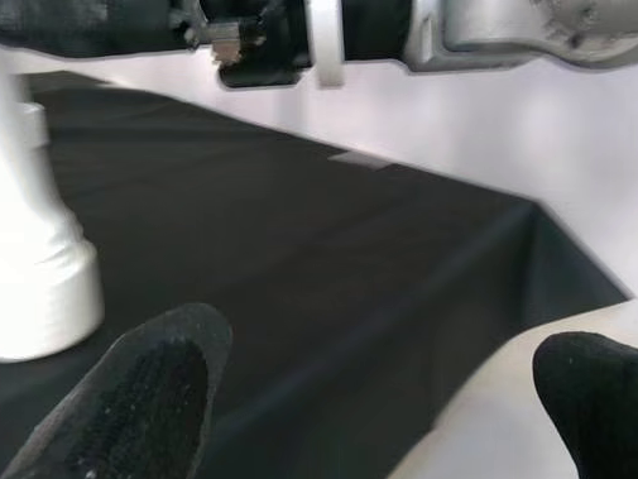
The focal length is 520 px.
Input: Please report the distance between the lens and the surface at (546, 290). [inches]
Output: 16.5 in
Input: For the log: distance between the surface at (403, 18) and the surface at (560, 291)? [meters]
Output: 0.331 m
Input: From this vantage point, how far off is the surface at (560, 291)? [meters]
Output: 0.416 m
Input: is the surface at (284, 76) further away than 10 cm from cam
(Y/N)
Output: Y
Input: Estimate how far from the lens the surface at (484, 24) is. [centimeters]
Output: 14.6 cm
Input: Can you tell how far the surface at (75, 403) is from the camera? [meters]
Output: 0.067 m
